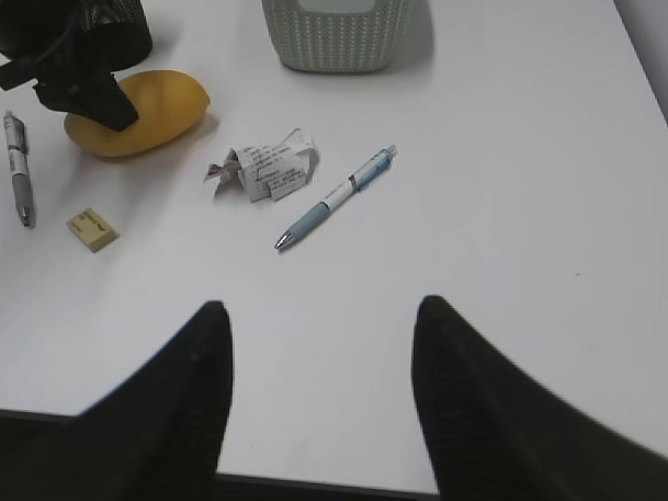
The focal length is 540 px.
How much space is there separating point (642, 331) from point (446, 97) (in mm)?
263

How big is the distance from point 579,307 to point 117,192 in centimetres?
36.2

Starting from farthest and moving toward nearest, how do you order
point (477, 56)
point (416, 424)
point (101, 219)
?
point (477, 56), point (101, 219), point (416, 424)

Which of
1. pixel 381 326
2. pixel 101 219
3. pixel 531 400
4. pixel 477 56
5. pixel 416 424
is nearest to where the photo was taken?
pixel 531 400

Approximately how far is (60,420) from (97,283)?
9.5cm

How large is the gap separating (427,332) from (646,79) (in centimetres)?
53.3

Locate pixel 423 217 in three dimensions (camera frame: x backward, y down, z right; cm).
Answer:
(-42.3, -2.6, 7.1)

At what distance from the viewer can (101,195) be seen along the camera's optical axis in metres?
0.436

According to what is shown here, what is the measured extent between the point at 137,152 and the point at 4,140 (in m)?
0.120

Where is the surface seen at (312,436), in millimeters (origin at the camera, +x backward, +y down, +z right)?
(-327, 111, -13)

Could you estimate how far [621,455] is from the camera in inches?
2.61

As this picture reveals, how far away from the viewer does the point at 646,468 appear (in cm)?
6.3

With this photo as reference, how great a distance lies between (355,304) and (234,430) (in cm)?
11.4

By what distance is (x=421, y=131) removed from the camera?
0.480 m

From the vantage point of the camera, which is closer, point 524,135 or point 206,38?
point 524,135

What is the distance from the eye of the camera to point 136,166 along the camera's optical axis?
0.456 meters

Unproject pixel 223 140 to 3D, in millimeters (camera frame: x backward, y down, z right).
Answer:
(-473, -97, -98)

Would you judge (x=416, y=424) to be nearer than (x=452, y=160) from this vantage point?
Yes

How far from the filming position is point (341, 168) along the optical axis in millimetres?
454

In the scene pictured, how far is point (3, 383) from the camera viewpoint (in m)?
0.347

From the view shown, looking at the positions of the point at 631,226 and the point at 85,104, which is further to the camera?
the point at 631,226

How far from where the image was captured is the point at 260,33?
566mm

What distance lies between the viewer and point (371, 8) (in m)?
0.463
